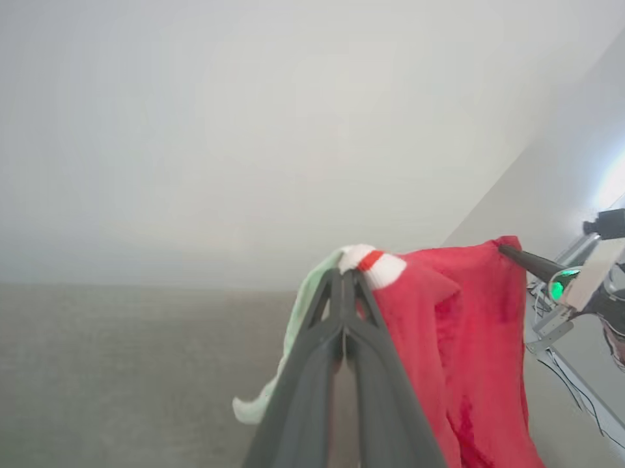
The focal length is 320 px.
<question>how far point (170, 56) from point (288, 168)
Measure in cm.</question>
<answer>18.8</answer>
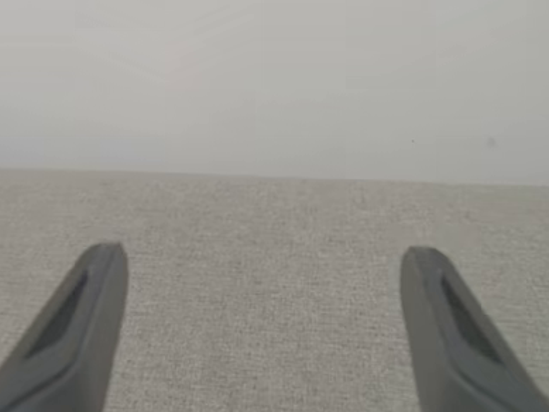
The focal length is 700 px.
<question>how far point (338, 213) from point (477, 253)
Measure in cm.</question>
<answer>7.7</answer>
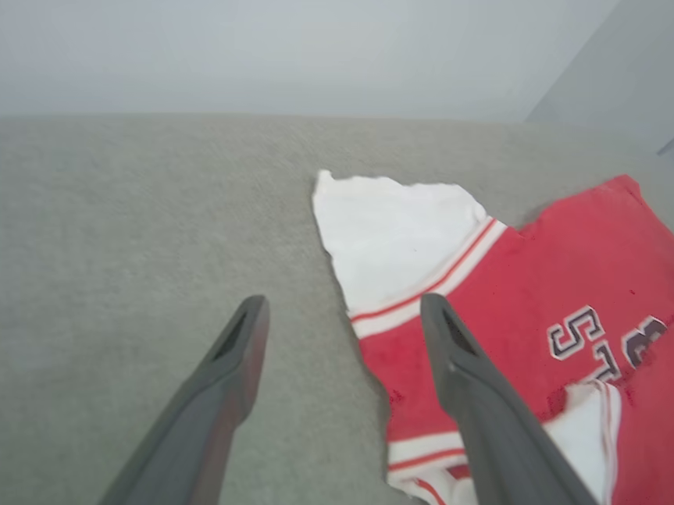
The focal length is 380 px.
<question>how far point (295, 192) from point (178, 237)
Measure in cm.</question>
<answer>9.1</answer>
